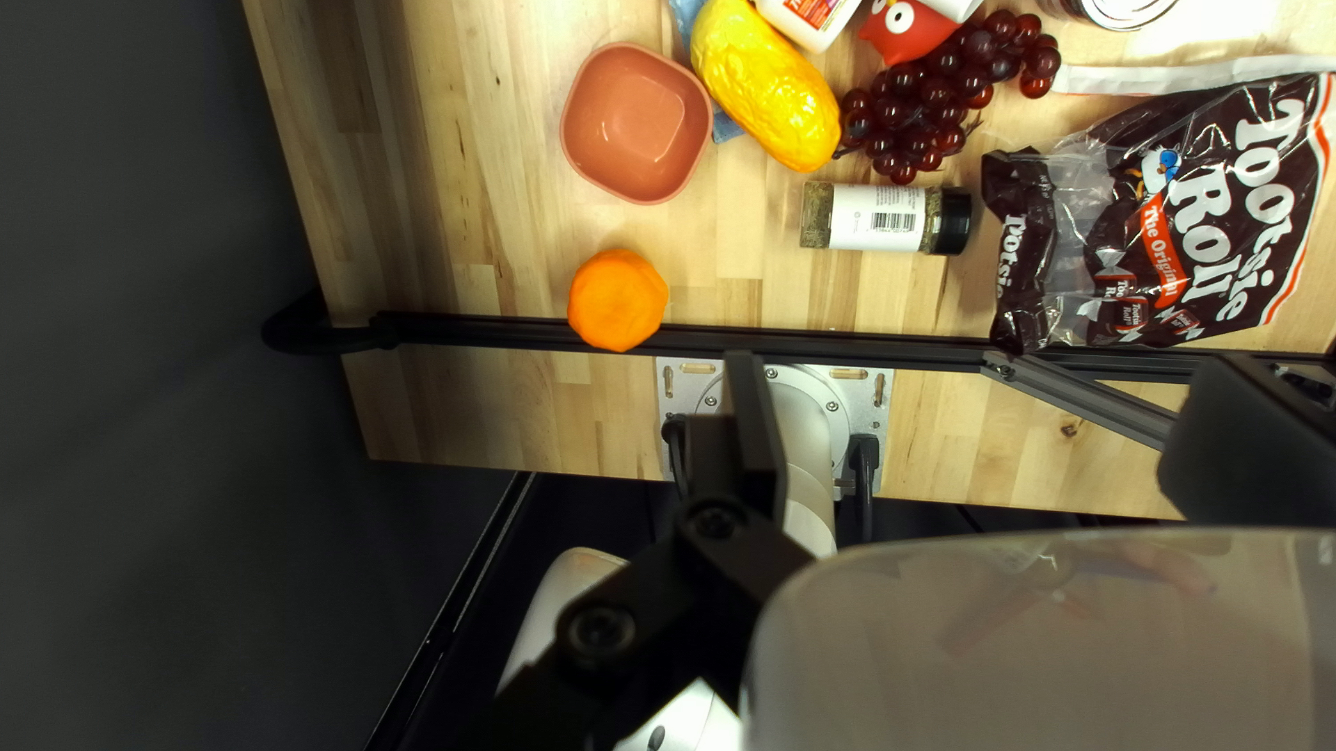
Give the spice jar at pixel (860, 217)'s coordinates in the camera frame, in inches, with axes x right, y down, z forward.
=> (4.9, -4.2, 18.6)
